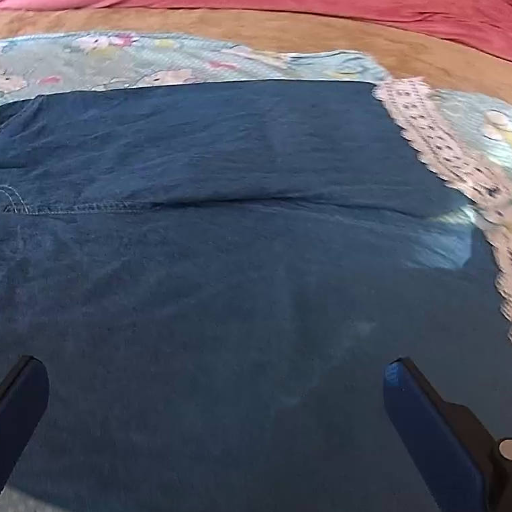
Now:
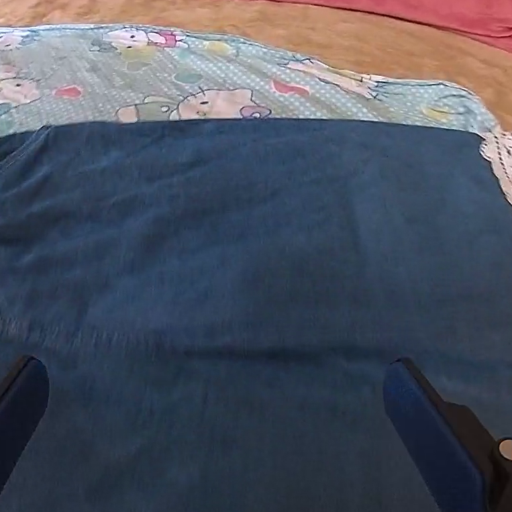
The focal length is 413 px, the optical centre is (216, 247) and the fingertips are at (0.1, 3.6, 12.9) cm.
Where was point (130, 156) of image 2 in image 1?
[104, 111]
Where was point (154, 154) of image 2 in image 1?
[122, 109]
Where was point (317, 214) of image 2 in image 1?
[240, 133]
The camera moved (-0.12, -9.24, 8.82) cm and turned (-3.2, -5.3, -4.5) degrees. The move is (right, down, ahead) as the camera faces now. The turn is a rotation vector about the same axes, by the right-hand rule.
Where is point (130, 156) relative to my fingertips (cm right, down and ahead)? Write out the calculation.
In image 1: (104, 111)
Lens distortion: too large to triangulate
Depth by eye ≈ 27.8 cm
Right of the camera ≈ -6.0 cm
Down from the camera ≈ -6.4 cm
Offset = (right, down, depth) - fingertips = (-6.0, -6.4, 27.8) - (0.1, 3.6, 12.9) = (-6.1, -10.0, 14.9) cm
Is that point where the fingertips would close? no
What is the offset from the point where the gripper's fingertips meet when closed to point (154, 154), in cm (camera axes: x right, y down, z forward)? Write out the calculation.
In image 1: (122, 109)
Lens distortion: too large to triangulate
Depth by eye ≈ 28.0 cm
Right of the camera ≈ -4.3 cm
Down from the camera ≈ -6.5 cm
Offset = (right, down, depth) - fingertips = (-4.3, -6.5, 28.0) - (0.1, 3.6, 12.9) = (-4.4, -10.1, 15.1) cm
Is that point where the fingertips would close? no
